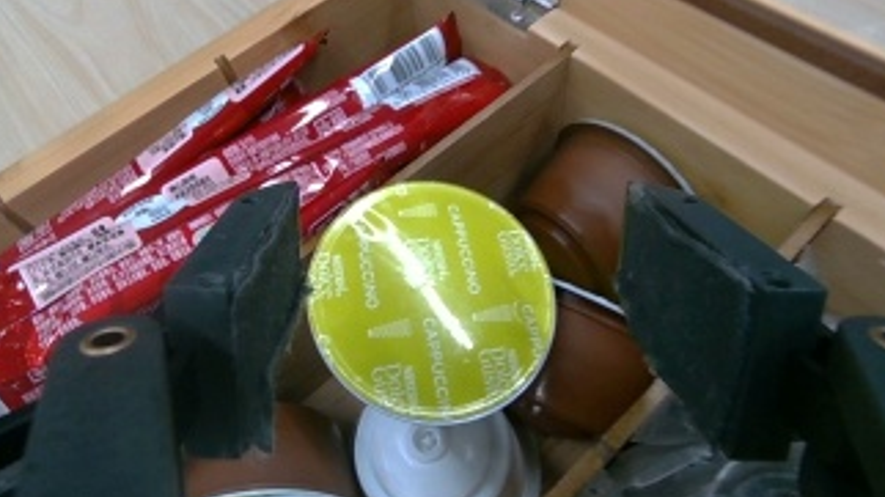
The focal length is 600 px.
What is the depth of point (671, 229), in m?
0.078
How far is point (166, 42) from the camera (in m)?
0.299
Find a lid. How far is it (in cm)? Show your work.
Position in the image: (432, 300)
Edges: (431, 182), (431, 421)
Apparent size = 421 − 182 = 239 px
Real size ≈ 5.2 cm
Distance = focal length × real size / apparent size = 600 × 5.2 / 239 = 13.1 cm
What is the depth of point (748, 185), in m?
0.133
